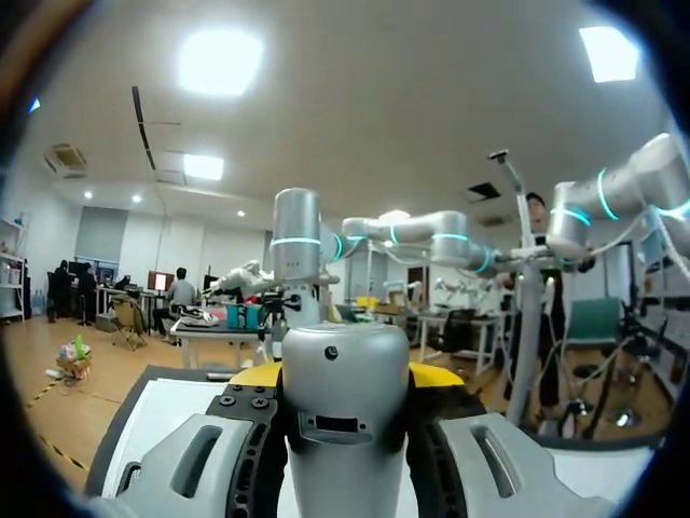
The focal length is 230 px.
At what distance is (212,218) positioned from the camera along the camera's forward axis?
406.6 cm

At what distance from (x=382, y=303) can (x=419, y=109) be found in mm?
3821

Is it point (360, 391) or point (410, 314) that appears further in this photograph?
point (410, 314)

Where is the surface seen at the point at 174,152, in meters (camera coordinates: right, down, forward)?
(-2.295, -1.489, 2.022)

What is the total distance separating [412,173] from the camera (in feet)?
8.995

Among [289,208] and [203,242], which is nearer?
[289,208]

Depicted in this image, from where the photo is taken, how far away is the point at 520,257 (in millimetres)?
767

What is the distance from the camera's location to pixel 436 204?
360.4cm

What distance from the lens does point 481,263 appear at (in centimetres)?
78.5

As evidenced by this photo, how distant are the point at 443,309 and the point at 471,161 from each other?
7.417 ft

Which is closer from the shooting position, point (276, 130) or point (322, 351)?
point (322, 351)

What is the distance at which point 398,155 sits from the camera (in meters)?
2.405

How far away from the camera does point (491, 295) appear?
3004 millimetres

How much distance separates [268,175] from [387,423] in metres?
3.404

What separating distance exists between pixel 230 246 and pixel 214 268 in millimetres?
560

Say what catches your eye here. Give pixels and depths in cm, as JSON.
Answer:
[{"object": "inspection probe", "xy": [345, 422], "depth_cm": 6.5}]

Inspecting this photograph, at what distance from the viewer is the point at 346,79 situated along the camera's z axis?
1.352 metres

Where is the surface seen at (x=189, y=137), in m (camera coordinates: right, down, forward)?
(-1.876, -1.506, 1.837)
